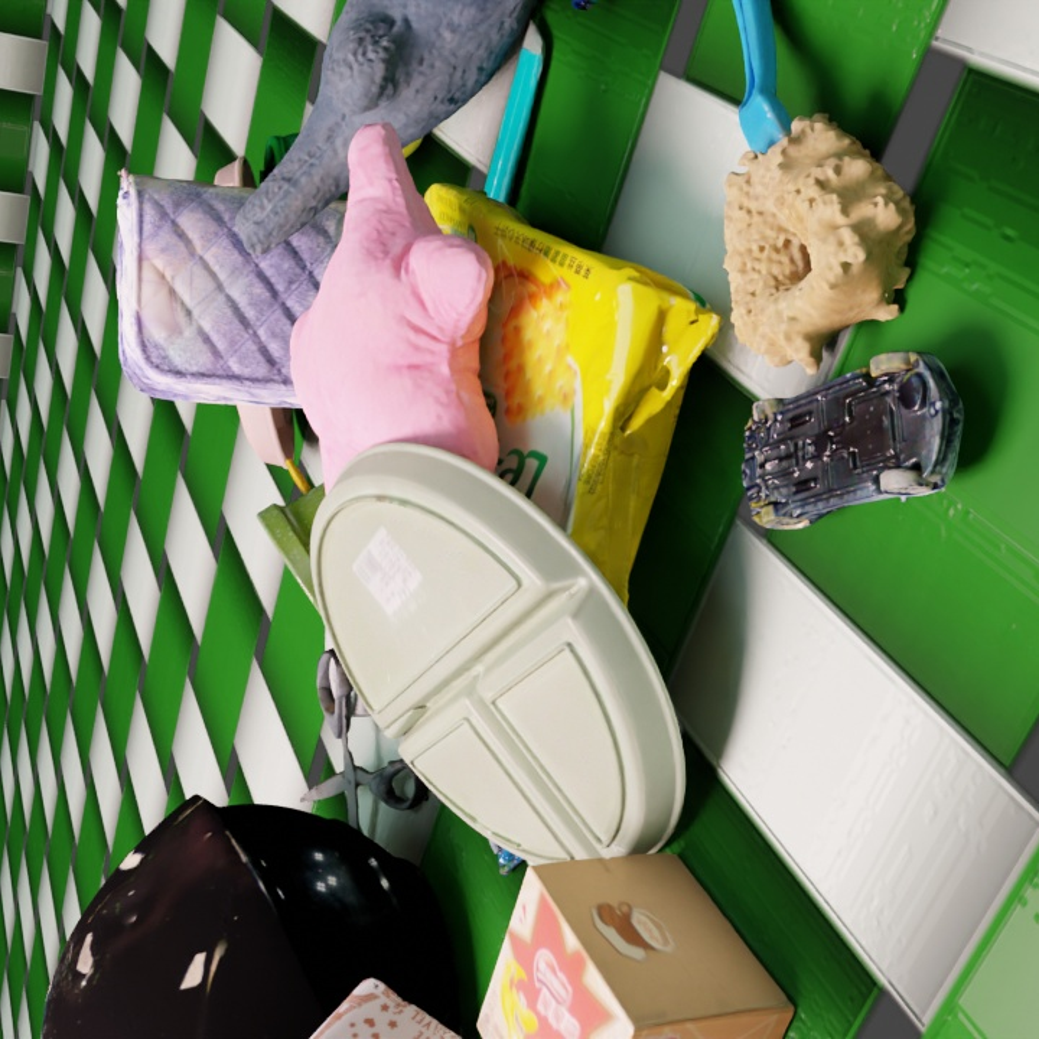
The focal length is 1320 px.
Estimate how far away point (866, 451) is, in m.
0.459
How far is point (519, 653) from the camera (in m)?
0.602
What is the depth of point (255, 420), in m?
0.964
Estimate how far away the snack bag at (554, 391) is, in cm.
65.1
